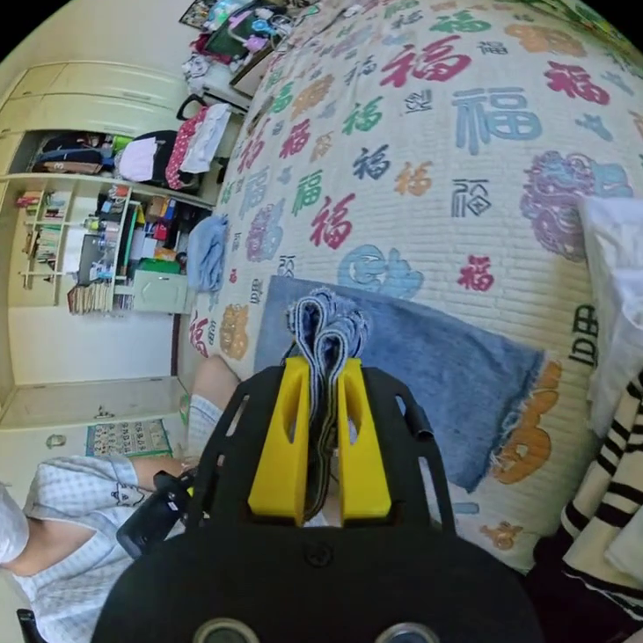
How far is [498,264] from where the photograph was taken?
299 millimetres

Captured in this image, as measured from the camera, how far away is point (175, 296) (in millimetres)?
2785

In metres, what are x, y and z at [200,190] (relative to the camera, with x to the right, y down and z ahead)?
(-1.465, -1.660, 2.653)

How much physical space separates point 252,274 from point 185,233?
276.4cm

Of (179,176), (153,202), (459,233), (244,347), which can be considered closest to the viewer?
(459,233)

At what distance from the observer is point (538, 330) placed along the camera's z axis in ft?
0.82

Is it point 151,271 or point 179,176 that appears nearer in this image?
point 179,176

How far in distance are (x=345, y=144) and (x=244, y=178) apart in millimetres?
575

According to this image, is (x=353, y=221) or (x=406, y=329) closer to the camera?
(x=406, y=329)

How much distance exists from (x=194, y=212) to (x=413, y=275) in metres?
3.04

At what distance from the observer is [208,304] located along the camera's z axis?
1.04m

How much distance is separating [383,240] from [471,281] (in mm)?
177

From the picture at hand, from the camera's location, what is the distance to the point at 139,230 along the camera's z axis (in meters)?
2.49

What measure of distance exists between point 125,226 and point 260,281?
2715mm

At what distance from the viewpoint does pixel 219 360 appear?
0.91 metres

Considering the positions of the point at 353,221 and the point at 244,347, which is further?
the point at 244,347

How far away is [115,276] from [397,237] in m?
2.96

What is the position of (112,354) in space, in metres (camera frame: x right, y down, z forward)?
(-2.920, 0.339, 2.693)

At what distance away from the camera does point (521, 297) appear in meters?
0.27

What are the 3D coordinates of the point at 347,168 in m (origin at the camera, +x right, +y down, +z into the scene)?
(0.059, -0.356, 0.521)

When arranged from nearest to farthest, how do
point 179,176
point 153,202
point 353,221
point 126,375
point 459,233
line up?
point 459,233 → point 353,221 → point 179,176 → point 153,202 → point 126,375

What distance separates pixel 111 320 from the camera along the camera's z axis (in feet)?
8.53

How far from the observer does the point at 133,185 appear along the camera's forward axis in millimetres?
2034
